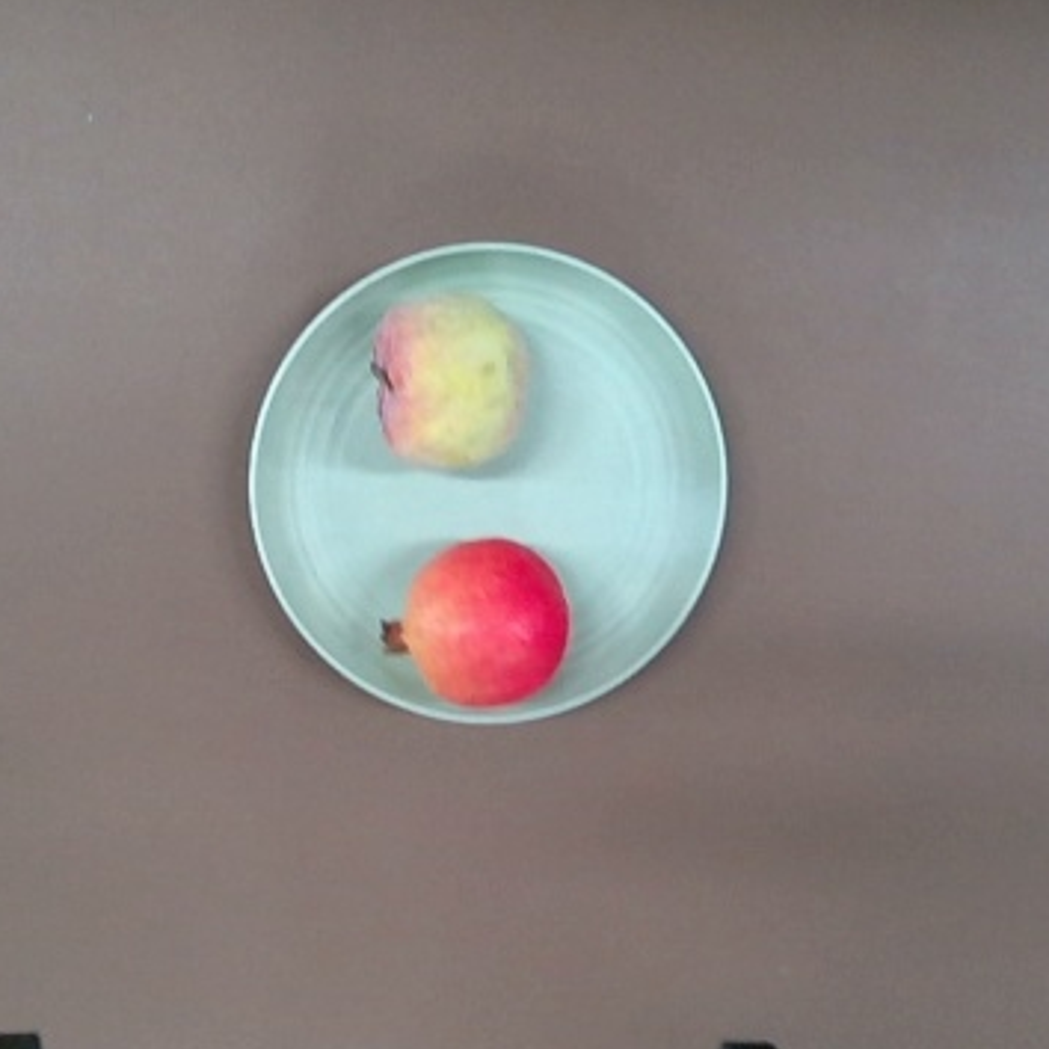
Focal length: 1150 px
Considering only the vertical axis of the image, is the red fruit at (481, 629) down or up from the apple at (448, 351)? down
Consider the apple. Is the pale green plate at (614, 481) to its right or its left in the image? right
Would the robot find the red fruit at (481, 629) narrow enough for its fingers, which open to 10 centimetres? yes
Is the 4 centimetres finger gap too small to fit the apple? yes
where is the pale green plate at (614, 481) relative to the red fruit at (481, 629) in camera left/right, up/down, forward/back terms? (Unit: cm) right by 6.6, up by 7.4, forward by 4.6
